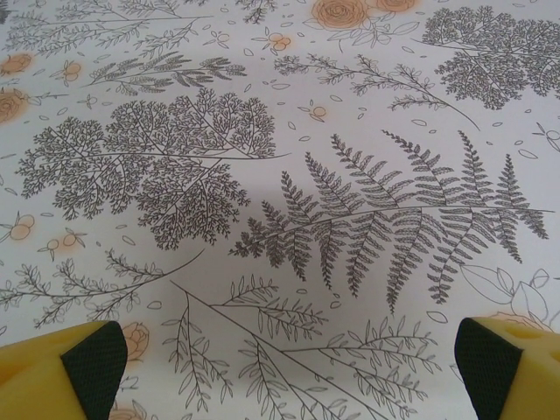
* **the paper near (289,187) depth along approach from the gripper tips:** 10.5 centimetres
